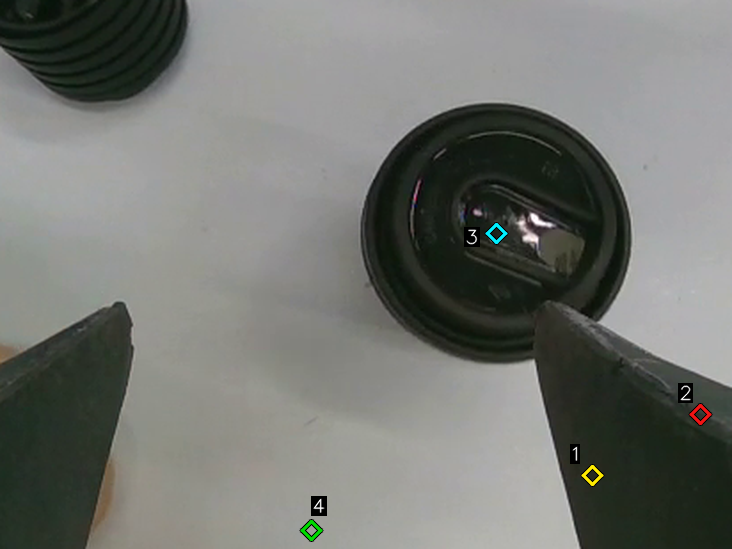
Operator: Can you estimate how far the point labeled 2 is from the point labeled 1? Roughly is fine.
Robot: roughly 35 millimetres
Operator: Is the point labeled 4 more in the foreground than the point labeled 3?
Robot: nope
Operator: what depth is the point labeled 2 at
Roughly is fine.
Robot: roughly 90 millimetres
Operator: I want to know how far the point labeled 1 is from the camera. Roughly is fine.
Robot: roughly 120 millimetres
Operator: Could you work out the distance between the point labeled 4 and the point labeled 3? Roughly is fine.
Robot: roughly 171 millimetres
